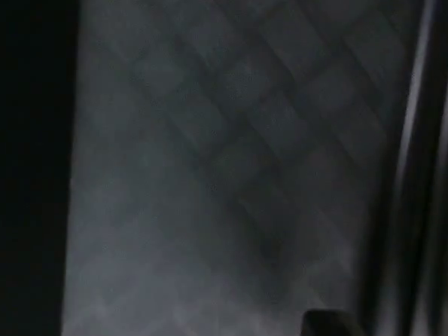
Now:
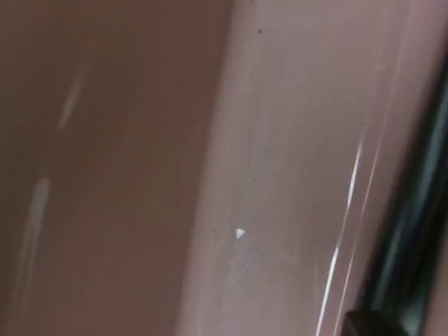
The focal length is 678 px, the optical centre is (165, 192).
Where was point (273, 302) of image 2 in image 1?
out of view
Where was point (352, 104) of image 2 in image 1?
out of view
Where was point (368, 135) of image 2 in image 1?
out of view
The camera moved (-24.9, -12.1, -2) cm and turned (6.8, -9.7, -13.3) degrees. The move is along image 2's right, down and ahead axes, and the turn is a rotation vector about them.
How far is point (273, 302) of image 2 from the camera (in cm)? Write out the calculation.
Same point in image 1: out of view, so can't triangulate
Depth by eye ≈ 16.5 cm
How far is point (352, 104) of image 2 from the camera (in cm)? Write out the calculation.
Same point in image 1: out of view, so can't triangulate
Depth by eye ≈ 15.3 cm
